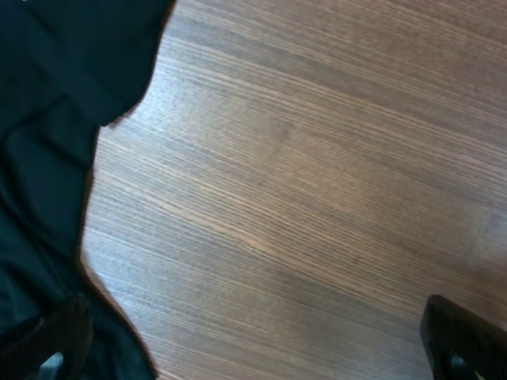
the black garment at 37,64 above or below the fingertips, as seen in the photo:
above
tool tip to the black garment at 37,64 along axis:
18.1cm
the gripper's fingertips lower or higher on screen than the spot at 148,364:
higher
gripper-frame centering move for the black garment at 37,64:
left by 15.5cm, up by 4.7cm
